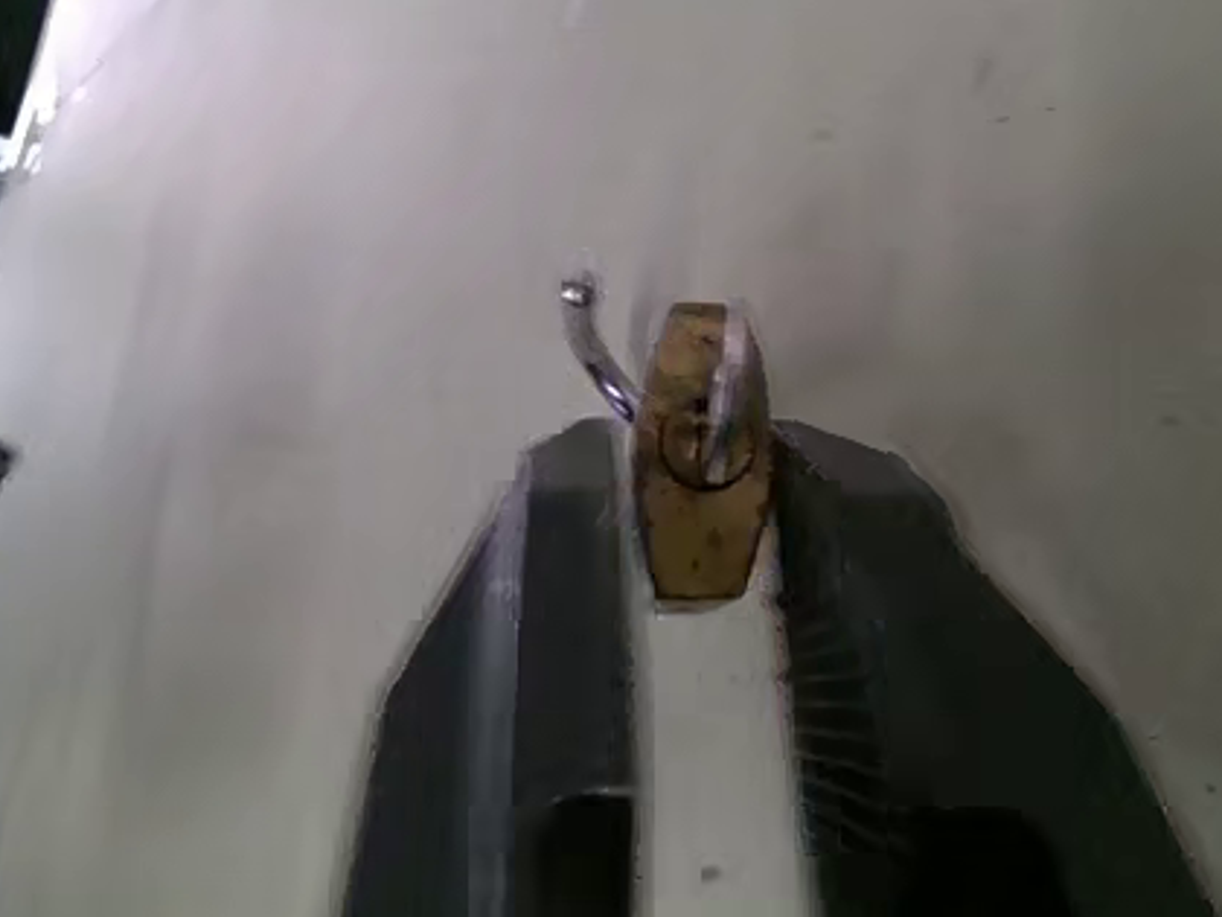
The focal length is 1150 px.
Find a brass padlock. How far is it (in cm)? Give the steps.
Pixel: (696, 519)
Edges: (632, 445), (767, 399)
Size in the image = √((767 - 632)² + (445 - 399)²) = 143 px
Physical size ≈ 1.2 cm
Depth = focal length × physical size / size in the image = 1150 × 1.2 / 143 = 9.7 cm
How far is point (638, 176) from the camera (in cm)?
16.4
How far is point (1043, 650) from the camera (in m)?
0.07
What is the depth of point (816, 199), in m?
0.14
